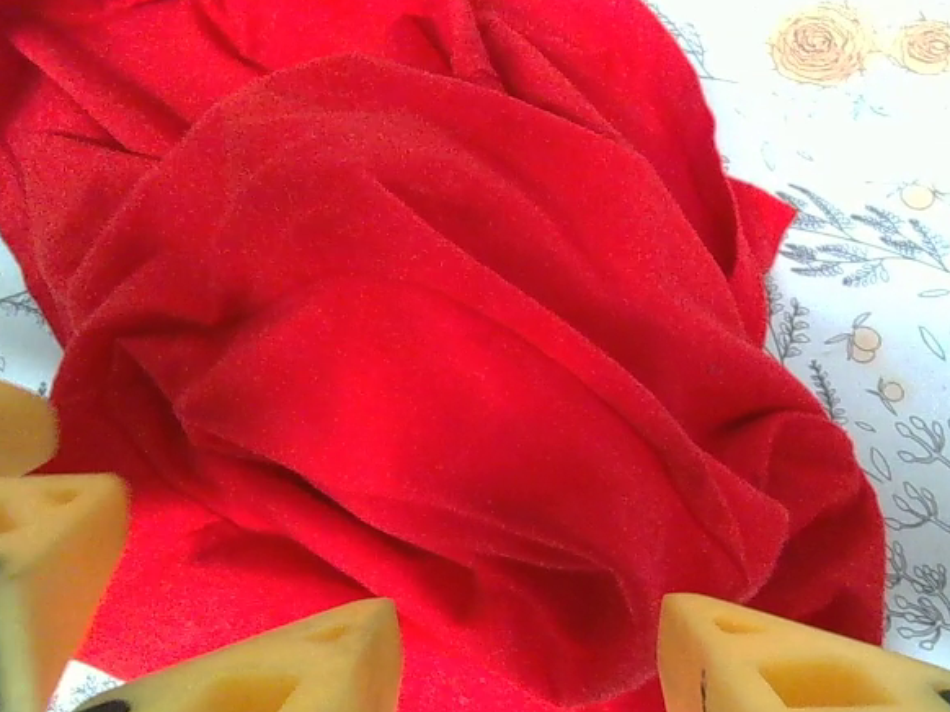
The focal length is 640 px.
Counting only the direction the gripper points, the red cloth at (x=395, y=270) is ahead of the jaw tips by 2.3 in.
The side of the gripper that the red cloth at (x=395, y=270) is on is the left.
